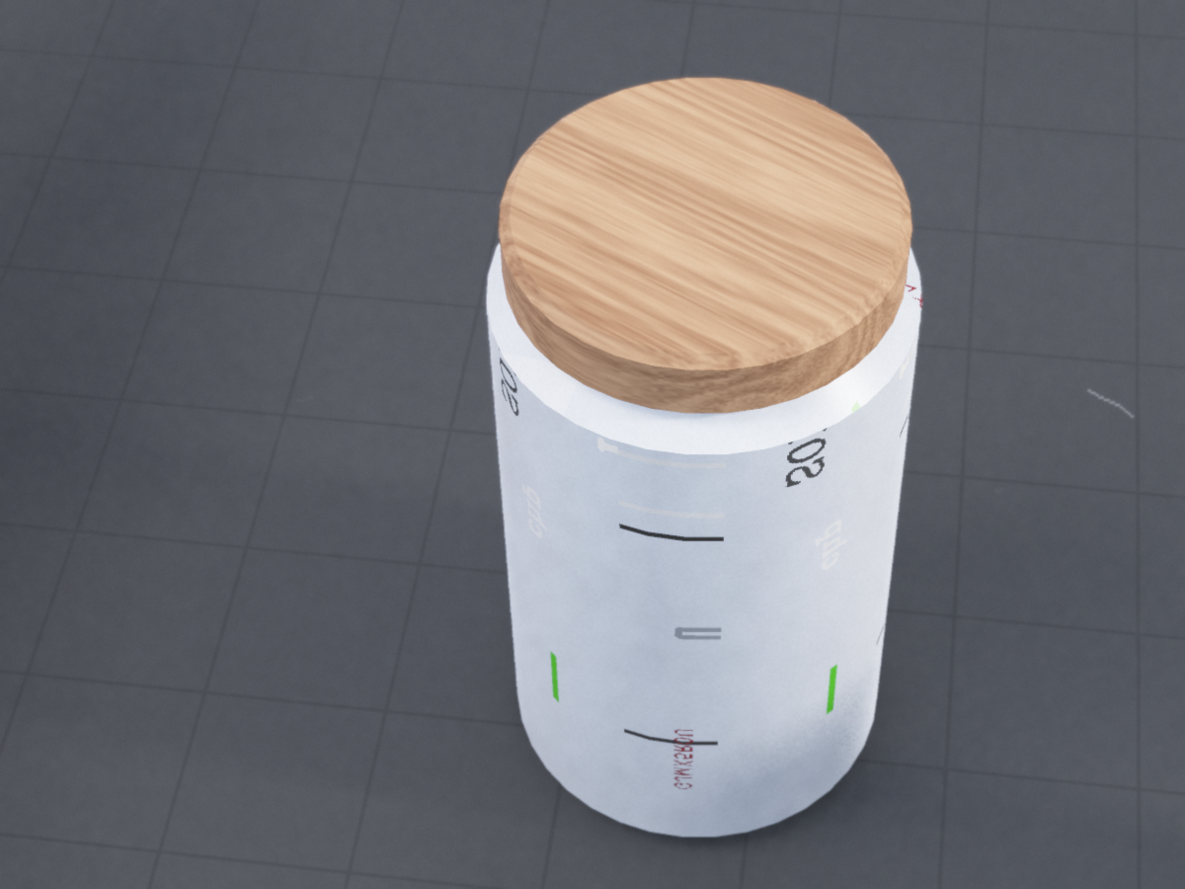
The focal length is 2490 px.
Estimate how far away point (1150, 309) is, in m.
0.620
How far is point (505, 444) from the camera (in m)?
0.462
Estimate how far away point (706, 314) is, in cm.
41.7
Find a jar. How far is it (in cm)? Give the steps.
Position in the image: (701, 445)
Endpoints: (497, 433), (901, 480)
Size in pixels = sqrt((901 - 497)^2 + (480 - 433)^2) = 407 px
Physical size ≈ 7.6 cm
Depth = focal length * physical size / size in pixels = 2490 * 7.6 / 407 = 46.5 cm
